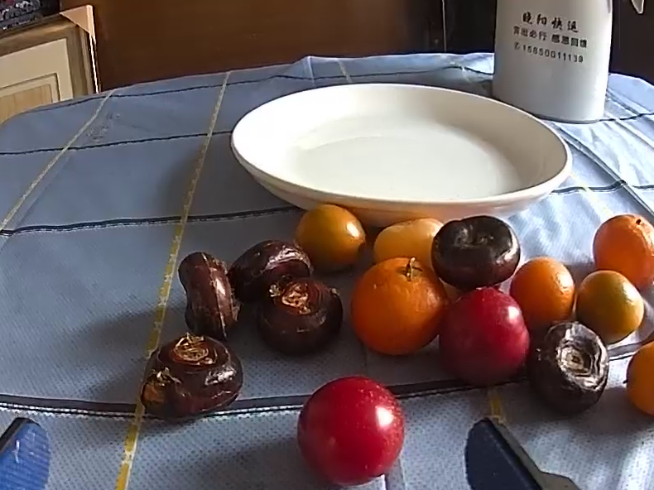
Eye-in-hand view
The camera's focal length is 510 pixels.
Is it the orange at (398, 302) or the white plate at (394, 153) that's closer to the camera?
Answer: orange
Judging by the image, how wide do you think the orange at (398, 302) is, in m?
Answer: 0.041
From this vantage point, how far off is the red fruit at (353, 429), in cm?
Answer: 16.5
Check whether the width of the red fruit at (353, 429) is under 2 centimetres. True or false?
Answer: false
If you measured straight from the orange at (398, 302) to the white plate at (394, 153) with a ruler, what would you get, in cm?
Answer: 21.7
